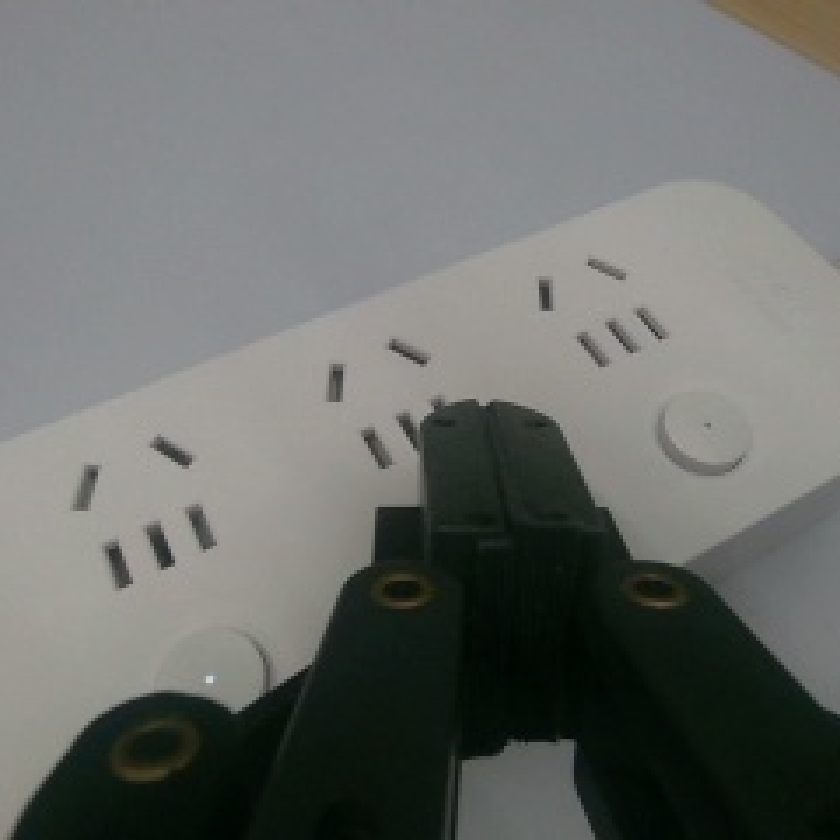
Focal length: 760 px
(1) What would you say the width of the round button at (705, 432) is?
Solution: 0.014 metres.
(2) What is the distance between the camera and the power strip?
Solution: 0.112 metres.
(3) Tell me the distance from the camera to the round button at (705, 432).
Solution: 0.123 metres.
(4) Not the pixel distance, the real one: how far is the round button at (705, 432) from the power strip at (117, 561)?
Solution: 0.094 metres.
